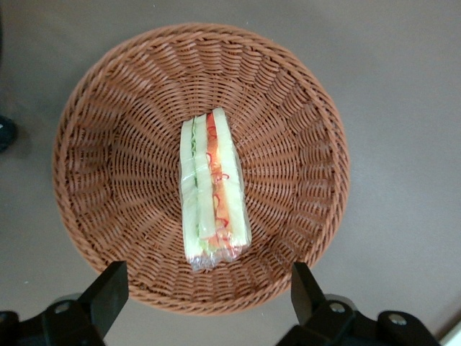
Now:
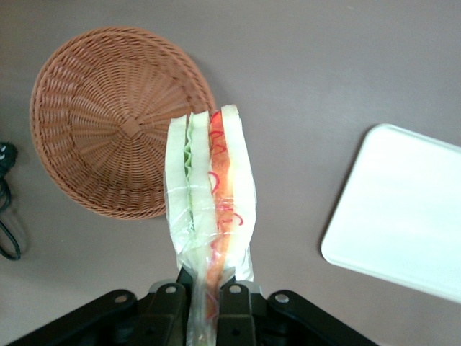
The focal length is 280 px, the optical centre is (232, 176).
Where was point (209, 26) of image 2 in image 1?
[362, 86]
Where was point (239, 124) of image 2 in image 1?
moved
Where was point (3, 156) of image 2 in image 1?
out of view
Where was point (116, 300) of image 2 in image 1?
on the gripper
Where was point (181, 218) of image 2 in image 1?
moved
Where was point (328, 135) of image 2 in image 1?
[442, 276]
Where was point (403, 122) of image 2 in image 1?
out of view
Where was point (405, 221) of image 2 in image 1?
out of view
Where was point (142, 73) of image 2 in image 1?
[254, 109]
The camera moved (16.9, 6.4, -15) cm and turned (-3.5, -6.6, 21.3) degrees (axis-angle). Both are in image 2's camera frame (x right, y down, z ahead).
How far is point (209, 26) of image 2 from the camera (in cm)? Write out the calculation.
Same point in image 1: (362, 86)
Lens distortion: small
Without the rotation = (362, 86) rotated by (3.5, 6.6, -21.3) degrees = (357, 10)
Parallax in x = 357 − 209 = 148 px
Pixels from centre = 357 − 232 = 125 px
Depth = (focal length × move right − pixels from centre × move ahead) / parallax = (280 × 16.9 − 125 × (-15)) / 148 = (4732 − (-1875)) / 148 = 6607 / 148 = 44.6 cm
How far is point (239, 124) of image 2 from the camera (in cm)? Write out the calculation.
Same point in image 1: it moved, so can't triangulate
Estimated depth ≈ 16.1 cm
